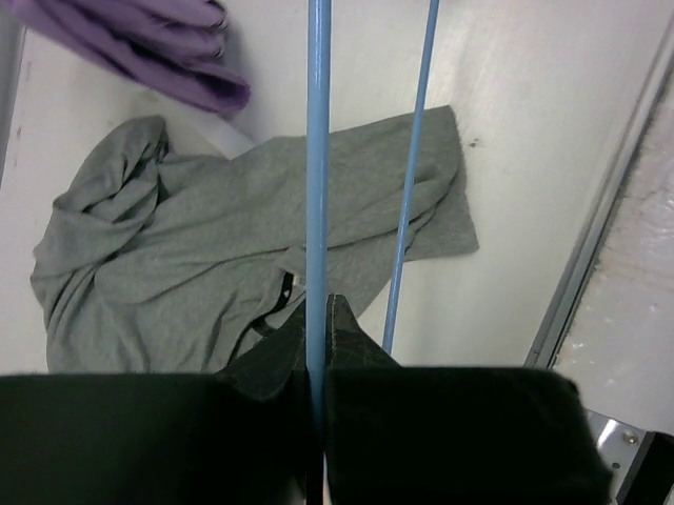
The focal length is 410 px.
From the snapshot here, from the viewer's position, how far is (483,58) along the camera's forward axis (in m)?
0.379

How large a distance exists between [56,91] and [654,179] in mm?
670

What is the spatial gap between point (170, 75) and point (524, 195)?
322 millimetres

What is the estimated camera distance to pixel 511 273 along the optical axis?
15.37 inches

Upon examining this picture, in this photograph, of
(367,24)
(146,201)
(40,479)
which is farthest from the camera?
(146,201)

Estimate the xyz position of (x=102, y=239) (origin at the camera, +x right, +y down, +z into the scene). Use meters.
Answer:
(-0.273, -0.018, 0.466)

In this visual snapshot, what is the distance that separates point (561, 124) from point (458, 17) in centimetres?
13.8

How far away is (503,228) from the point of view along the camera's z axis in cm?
38.9

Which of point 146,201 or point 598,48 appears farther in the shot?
point 146,201

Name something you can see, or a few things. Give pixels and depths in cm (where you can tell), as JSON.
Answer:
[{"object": "thin hanger", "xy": [317, 158]}, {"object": "t-shirt", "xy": [212, 242], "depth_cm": 46.7}]

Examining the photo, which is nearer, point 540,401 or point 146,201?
point 540,401

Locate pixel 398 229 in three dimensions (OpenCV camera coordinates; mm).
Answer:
(55, -24, 393)

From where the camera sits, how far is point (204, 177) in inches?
17.29

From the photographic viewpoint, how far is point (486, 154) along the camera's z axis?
387 mm

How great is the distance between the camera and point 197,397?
0.129ft

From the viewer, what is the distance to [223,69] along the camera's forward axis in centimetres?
39.2

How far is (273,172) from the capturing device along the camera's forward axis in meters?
0.418

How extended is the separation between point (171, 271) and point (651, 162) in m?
0.495
